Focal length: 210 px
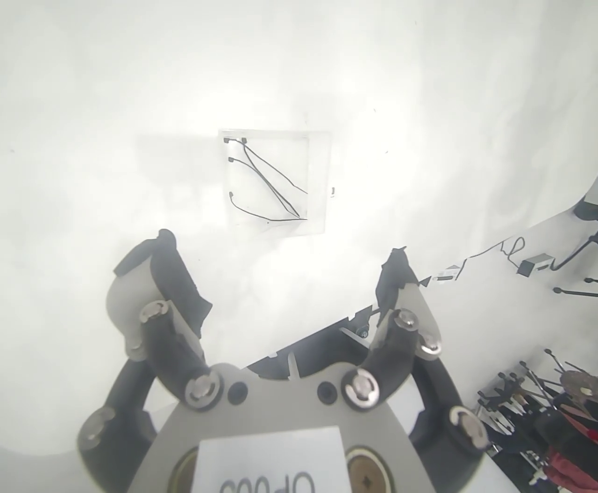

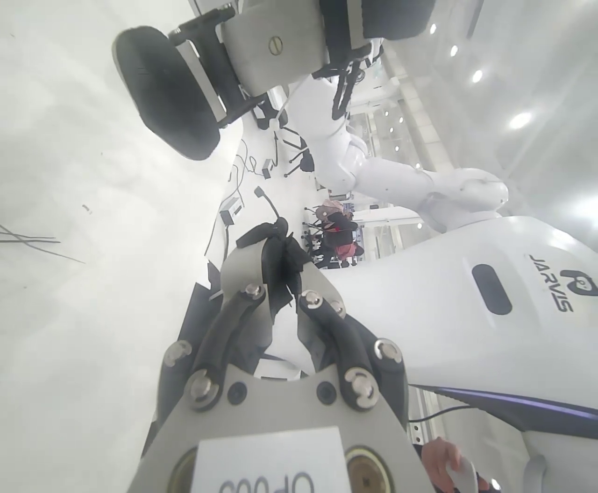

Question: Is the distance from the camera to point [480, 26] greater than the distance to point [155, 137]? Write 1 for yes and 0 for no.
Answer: 1

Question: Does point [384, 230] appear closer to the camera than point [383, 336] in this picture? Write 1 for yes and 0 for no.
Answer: 0

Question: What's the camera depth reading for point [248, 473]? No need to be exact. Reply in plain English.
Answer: Relative to the camera, point [248, 473] sits at a depth of 45 mm.

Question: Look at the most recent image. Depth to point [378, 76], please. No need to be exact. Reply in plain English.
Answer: From the lens, point [378, 76] is about 5226 mm away.

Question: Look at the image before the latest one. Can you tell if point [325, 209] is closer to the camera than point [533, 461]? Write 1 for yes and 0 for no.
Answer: 1

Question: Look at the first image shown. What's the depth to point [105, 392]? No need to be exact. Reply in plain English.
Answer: The z-distance from the camera to point [105, 392] is 259 mm.

